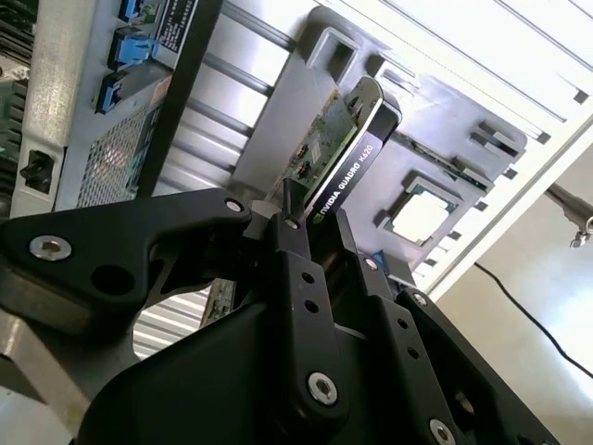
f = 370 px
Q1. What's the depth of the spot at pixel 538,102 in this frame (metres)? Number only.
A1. 0.310

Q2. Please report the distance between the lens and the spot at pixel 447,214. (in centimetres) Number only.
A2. 34.2

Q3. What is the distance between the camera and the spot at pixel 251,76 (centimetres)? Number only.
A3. 29.7

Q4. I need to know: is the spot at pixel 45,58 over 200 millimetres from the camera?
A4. no

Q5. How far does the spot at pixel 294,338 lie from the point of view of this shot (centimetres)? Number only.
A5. 6.9

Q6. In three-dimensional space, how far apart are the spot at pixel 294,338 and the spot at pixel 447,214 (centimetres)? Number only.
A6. 31.0

